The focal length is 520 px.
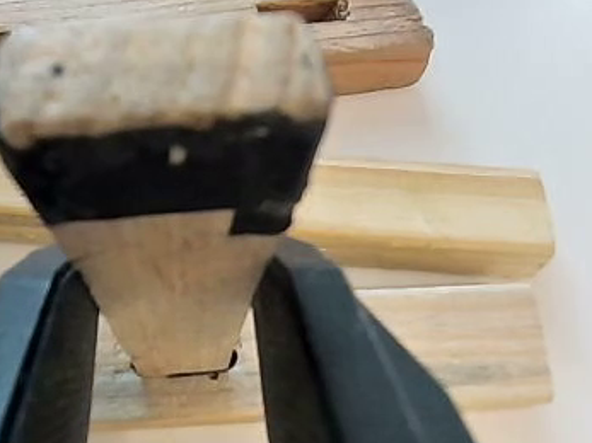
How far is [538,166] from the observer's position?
0.184 meters

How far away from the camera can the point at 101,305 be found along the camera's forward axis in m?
0.076

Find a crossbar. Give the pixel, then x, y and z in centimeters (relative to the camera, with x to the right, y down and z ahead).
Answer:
(161, 142), at (-1.4, -0.8, 5.2)

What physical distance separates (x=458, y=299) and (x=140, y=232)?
102mm

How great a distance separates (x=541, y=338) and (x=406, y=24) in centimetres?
10.3

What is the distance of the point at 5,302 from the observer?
6.5cm

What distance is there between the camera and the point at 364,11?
180 millimetres

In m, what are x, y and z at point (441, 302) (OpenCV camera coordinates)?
(0.035, 0.020, 0.140)

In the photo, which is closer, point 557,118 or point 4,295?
point 4,295

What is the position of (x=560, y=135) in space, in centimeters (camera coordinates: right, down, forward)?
(8.6, -2.9, 19.2)

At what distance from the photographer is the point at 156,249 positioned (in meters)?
0.062

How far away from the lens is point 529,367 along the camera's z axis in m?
0.136

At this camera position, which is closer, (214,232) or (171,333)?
(214,232)

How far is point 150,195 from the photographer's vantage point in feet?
0.185

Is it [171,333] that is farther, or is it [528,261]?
[528,261]

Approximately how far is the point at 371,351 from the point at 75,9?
0.148 metres

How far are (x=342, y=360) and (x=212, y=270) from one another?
20 millimetres

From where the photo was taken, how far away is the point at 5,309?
64 millimetres
